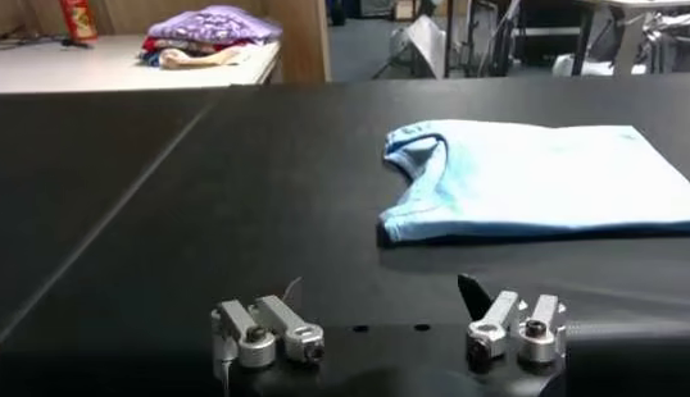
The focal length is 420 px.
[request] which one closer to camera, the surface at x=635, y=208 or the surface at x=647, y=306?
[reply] the surface at x=647, y=306
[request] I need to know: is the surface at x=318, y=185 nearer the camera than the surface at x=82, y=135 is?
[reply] yes
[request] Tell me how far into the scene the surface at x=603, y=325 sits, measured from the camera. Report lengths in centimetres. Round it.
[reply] 26cm
